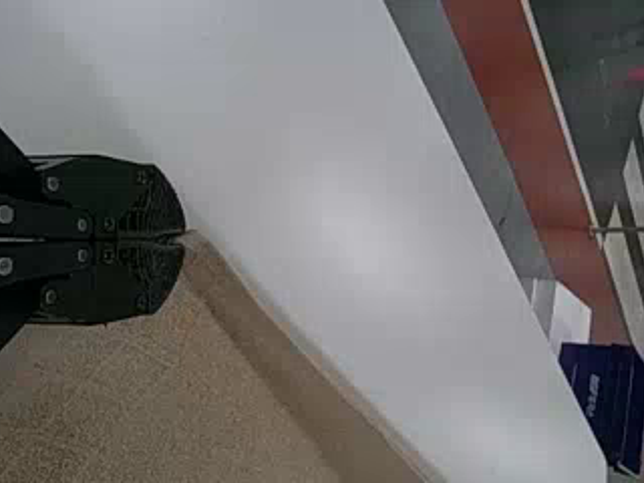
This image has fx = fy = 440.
camera depth of point (x=614, y=47) = 3.83 m.
depth reading for point (x=246, y=65) = 0.28 m.
point (x=574, y=357) depth (from camera) = 2.12 m.
shallower of point (x=99, y=363) and point (x=449, y=41) = Point (x=99, y=363).
nearer of point (x=254, y=250) and point (x=614, y=127) = Point (x=254, y=250).
